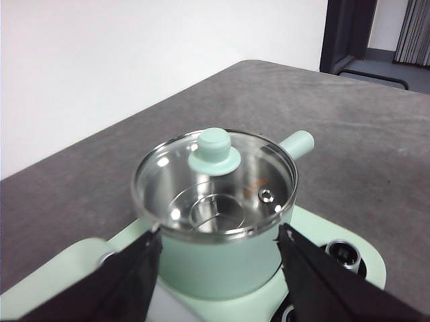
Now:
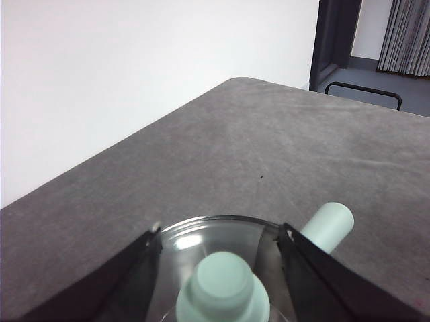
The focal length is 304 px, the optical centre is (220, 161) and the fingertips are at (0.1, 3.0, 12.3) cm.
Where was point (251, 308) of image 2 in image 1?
[229, 157]
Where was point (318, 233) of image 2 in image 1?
[287, 146]
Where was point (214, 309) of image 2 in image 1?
[208, 149]
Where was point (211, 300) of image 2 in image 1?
[206, 144]
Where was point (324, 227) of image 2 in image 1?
[291, 144]
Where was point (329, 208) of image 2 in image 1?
[298, 134]
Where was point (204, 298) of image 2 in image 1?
[203, 144]
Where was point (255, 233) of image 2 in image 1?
[241, 140]
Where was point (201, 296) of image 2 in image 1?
[201, 145]
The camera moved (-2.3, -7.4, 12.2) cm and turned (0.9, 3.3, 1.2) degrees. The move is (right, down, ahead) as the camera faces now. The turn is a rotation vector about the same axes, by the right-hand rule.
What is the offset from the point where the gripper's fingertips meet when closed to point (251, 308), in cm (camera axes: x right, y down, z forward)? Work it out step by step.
In image 1: (229, 157)
Lens distortion: small
Without the rotation = (229, 157) rotated by (-0.9, -3.3, -1.2) degrees = (211, 162)
Shift in y = 162 - 308 = -146 px
Pixels from centre = 162 - 161 = 1 px
Depth = (focal length · move down - pixels from centre · move ahead) / shift = (304 · (-7.4) - 1 · 12.2) / (-146) = (-2249.6 - 12.2) / (-146) = -2261.8 / (-146) = 15.5 cm
Right of the camera = (x - centre x) · depth / focal length = (251 - 220) · 15.5 / 304 = 1.6 cm
Down from the camera = (y - centre y) · depth / focal length = (308 - 161) · 15.5 / 304 = 7.5 cm
Offset = (right, down, depth) - fingertips = (1.6, 7.5, 15.5) - (0.1, 3.0, 12.3) = (1.5, 4.5, 3.2) cm
Would the fingertips close on that exact spot? no
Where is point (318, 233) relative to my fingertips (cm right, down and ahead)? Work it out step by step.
In image 1: (287, 146)
Lens distortion: small
Without the rotation = (287, 146) rotated by (-0.9, -3.3, -1.2) degrees = (269, 150)
Shift in y = 150 - 233 = -83 px
Pixels from centre = 150 - 161 = -11 px
Depth = (focal length · move down - pixels from centre · move ahead) / shift = (304 · (-7.4) - (-11) · 12.2) / (-83) = (-2249.6 - (-134.2)) / (-83) = -2115.4 / (-83) = 25.5 cm
Right of the camera = (x - centre x) · depth / focal length = (318 - 220) · 25.5 / 304 = 8.2 cm
Down from the camera = (y - centre y) · depth / focal length = (233 - 161) · 25.5 / 304 = 6.0 cm
Offset = (right, down, depth) - fingertips = (8.2, 6.0, 25.5) - (0.1, 3.0, 12.3) = (8.1, 3.0, 13.2) cm
Would the fingertips close on that exact spot? no
